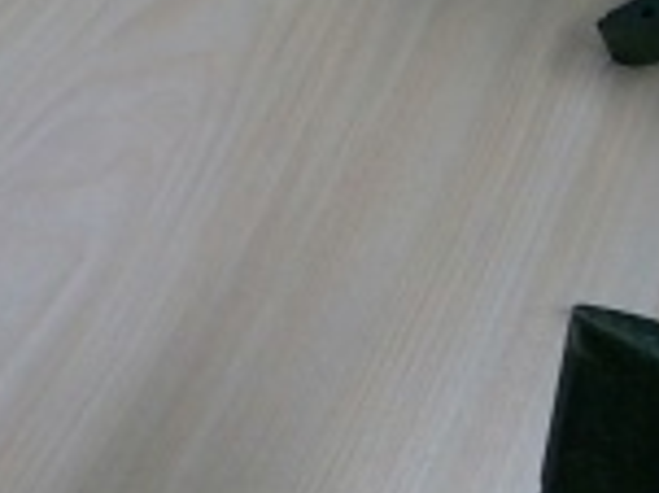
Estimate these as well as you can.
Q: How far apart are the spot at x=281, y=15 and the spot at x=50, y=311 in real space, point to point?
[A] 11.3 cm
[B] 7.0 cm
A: A
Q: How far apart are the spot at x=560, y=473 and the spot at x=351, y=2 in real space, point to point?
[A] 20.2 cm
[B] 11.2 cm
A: A
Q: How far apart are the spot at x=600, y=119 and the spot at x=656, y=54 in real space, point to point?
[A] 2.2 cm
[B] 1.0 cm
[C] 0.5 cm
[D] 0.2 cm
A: A
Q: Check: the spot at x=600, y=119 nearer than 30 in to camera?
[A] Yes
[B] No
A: A
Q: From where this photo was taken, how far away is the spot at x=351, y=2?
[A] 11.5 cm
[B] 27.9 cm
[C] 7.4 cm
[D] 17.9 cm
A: B
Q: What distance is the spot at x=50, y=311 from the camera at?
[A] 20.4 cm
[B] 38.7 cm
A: A
